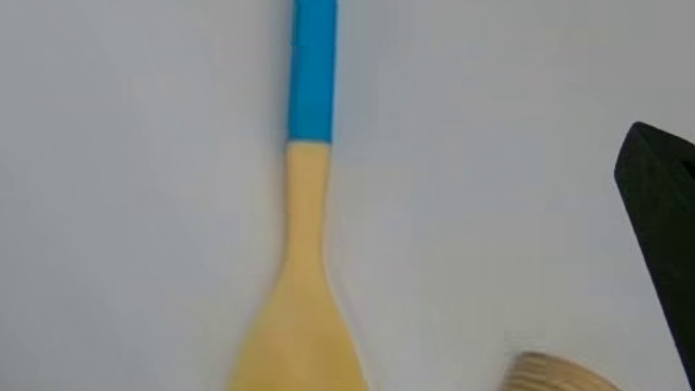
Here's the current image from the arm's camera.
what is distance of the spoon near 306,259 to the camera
261 millimetres
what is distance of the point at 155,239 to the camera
262 millimetres
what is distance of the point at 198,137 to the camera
279 millimetres
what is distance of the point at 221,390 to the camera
247 millimetres
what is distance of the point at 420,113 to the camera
296 millimetres
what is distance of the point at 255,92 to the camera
289 millimetres
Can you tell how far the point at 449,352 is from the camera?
264 millimetres
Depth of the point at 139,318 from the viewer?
251 millimetres
